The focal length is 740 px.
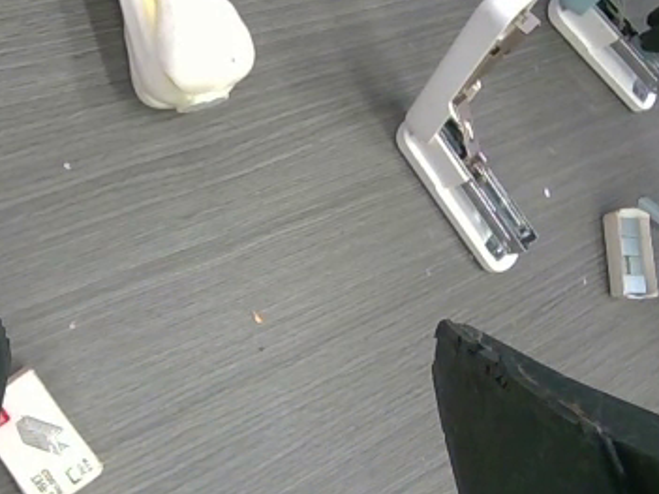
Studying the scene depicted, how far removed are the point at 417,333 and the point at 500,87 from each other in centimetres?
17.3

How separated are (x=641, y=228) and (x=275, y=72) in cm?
27.6

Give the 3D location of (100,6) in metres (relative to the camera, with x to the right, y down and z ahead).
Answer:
(-0.112, -0.118, 0.349)

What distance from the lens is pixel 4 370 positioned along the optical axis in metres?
0.143

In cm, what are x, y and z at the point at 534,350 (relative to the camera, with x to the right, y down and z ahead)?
(12.2, 6.3, 46.5)

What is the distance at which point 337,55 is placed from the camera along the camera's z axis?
42.1 centimetres

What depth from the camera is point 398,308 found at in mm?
416

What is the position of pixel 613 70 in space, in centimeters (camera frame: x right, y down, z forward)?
(19.3, -12.2, 53.4)

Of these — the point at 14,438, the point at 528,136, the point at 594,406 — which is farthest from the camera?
the point at 528,136

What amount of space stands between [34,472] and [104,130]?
0.516 feet

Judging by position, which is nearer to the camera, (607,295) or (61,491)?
(61,491)

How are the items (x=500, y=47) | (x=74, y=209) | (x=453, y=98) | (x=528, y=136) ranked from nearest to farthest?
(x=74, y=209) < (x=500, y=47) < (x=453, y=98) < (x=528, y=136)

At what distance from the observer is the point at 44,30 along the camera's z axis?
0.332 meters

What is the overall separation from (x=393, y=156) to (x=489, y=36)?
10.2cm

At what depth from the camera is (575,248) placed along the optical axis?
1.635ft

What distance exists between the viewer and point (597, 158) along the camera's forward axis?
0.525 metres

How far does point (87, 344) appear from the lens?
0.321 metres

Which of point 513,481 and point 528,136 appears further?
point 528,136

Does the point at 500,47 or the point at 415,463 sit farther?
the point at 415,463

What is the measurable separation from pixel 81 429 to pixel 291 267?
133mm

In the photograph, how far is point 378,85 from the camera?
0.433 m

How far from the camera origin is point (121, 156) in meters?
0.343

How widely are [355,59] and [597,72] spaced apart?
0.664 ft
